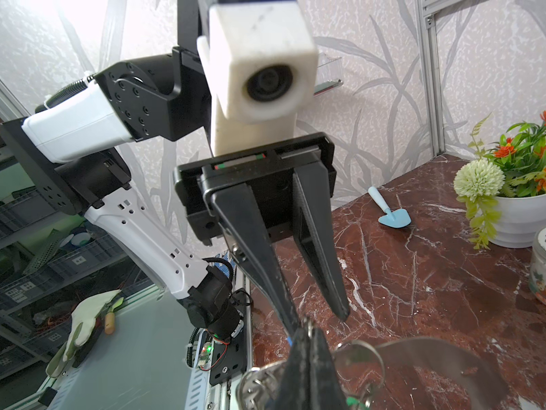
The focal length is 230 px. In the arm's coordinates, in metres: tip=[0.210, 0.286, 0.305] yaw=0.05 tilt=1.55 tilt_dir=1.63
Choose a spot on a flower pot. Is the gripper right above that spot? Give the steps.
Flower pot: at (522, 213)
Spot straight below the gripper: below the image
Offset right in the image ≈ 0.289 m
Offset up in the image ≈ 0.246 m
Image right, in the arm's axes = (cos(yaw), sin(yaw)) = (cos(0.05), sin(0.05)) = (0.999, 0.050)
Image up, in the arm's axes = (-sin(yaw), cos(yaw)) = (-0.050, 0.999)
Move = offset right × image right + offset up × image up = 0.289 × (0.999, 0.050) + 0.246 × (-0.050, 0.999) = (0.276, 0.260) m
Target = tip + move = (0.210, 0.286) + (0.276, 0.260) = (0.486, 0.546) m
Length of the move = √(0.276² + 0.260²) = 0.379 m
Lined up (within 0.02 m)? 0.379 ≥ 0.02, so no
